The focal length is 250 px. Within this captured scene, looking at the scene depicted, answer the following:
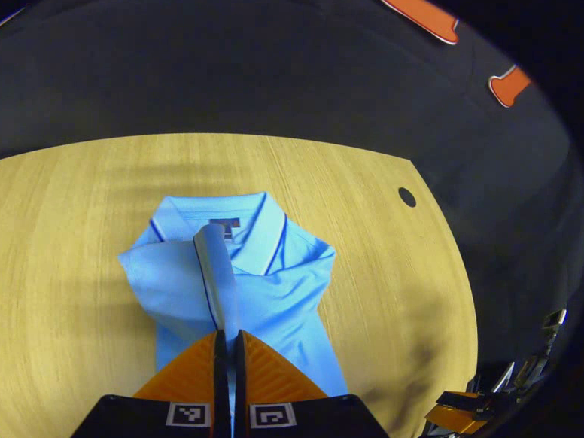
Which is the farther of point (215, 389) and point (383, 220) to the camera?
point (383, 220)

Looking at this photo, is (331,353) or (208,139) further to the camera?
(208,139)

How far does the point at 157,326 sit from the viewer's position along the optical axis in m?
0.208

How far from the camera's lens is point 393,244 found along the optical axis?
1.328 ft

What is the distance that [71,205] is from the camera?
0.778ft

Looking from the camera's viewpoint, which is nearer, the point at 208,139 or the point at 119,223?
the point at 119,223

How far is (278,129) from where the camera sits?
0.438 m

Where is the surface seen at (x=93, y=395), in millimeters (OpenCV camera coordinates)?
(-203, 224, 124)

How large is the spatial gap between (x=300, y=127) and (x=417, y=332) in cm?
46.9

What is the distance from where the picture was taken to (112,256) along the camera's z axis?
0.755 ft

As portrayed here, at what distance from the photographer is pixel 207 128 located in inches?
15.25

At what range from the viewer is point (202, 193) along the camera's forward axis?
1.064 ft

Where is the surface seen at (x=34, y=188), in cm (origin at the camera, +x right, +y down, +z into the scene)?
(-40.3, -7.6, 21.7)

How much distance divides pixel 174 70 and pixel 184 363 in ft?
1.262

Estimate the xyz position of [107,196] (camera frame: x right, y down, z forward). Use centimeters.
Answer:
(-25.6, -4.5, 26.7)

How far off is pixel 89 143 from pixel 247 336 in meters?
0.440

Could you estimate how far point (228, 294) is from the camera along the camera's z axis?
0.148 metres

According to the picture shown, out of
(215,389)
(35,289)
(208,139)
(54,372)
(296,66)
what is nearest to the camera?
(215,389)

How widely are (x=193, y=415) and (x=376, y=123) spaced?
563mm

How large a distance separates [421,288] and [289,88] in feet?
1.458

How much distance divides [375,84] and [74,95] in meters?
0.500

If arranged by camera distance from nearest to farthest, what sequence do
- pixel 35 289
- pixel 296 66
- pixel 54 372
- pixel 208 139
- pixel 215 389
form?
pixel 215 389 → pixel 54 372 → pixel 35 289 → pixel 296 66 → pixel 208 139

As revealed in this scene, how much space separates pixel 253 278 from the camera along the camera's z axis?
0.267 meters
